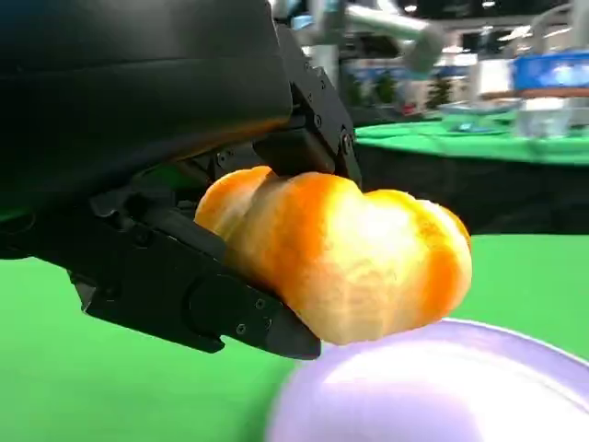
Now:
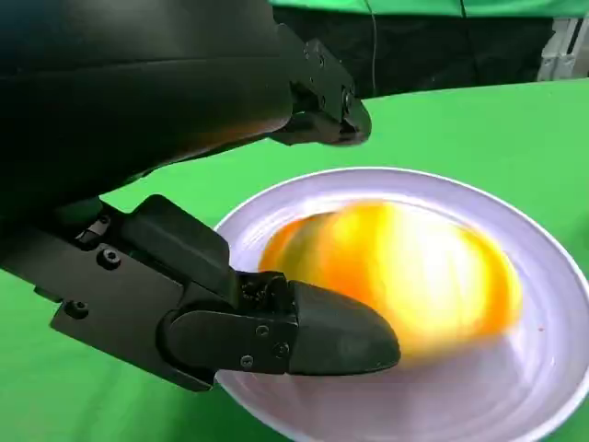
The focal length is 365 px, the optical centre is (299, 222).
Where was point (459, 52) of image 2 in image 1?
[536, 196]
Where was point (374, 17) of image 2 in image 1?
[447, 158]
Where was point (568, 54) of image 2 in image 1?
out of view
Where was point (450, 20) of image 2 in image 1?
[526, 166]
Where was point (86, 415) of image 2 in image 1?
out of view
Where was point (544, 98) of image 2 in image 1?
out of view
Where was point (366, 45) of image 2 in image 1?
[440, 182]
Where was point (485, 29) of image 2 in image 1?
[564, 177]
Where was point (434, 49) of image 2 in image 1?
[510, 191]
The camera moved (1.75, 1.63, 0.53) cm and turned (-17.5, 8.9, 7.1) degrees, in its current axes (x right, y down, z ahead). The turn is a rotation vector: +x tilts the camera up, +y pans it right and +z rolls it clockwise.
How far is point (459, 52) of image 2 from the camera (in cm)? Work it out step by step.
Match in image 1: (536, 196)
Lens distortion: small
Corrected for the turn = (536, 196) rotated by (17.5, -8.9, -7.1) degrees = (465, 59)
Shift in y = 59 - 52 = 7 px, too small to triangulate
Estimated depth ≈ 77.4 cm
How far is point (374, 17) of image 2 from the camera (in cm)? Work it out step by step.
Match in image 1: (447, 158)
Lens distortion: small
Corrected for the turn = (447, 158) rotated by (17.5, -8.9, -7.1) degrees = (380, 23)
Shift in x = 380 - 374 = 6 px, too small to triangulate
Estimated depth ≈ 73.0 cm
